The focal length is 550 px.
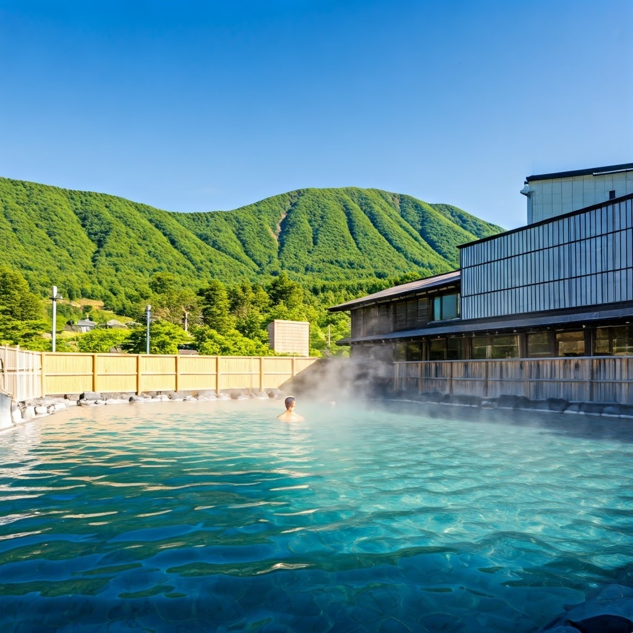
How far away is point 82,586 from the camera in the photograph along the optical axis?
12.3 ft

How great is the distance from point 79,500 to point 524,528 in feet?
15.2

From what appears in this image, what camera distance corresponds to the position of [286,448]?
10.2 meters

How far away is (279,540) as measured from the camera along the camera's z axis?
479 cm

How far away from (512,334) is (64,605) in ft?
67.1

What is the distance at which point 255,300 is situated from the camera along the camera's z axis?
249ft

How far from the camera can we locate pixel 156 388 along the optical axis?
71.2 feet

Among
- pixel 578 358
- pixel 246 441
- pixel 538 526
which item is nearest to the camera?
pixel 538 526

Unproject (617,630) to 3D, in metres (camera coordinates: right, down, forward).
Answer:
(1.58, 1.64, 2.90)

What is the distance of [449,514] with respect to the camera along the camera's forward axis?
5.70m

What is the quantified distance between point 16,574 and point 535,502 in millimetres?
5068

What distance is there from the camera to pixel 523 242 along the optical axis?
71.0 feet

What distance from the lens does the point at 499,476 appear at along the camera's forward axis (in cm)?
754

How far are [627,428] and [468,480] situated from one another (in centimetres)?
693

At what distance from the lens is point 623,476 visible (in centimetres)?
755

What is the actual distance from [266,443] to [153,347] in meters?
31.5

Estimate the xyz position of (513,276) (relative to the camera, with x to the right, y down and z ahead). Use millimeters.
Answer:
(7811, -1606, 22000)

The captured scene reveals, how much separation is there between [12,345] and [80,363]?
32382 mm

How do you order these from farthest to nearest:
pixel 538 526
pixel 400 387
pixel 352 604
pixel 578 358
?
pixel 400 387
pixel 578 358
pixel 538 526
pixel 352 604

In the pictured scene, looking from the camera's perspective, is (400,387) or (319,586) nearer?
(319,586)

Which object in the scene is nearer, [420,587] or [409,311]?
[420,587]

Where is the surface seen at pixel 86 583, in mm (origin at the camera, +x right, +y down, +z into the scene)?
(-1576, 1825, 3795)

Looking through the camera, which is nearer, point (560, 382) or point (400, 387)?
point (560, 382)
